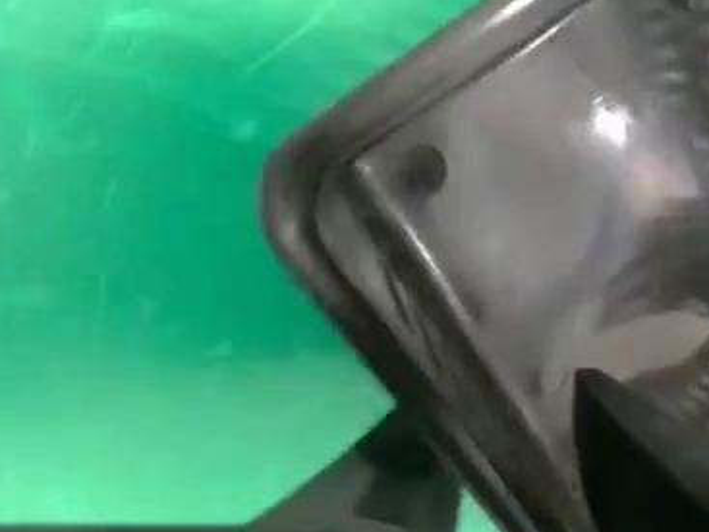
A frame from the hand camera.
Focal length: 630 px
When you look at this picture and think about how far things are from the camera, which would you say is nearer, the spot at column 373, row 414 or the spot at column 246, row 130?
spot at column 246, row 130

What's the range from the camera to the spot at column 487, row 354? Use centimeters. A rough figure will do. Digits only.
12

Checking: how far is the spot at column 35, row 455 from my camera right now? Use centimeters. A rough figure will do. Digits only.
11

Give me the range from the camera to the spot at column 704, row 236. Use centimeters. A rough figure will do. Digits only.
12

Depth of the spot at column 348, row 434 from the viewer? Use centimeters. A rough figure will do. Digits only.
13

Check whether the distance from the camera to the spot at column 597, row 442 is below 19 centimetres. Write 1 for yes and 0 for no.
1

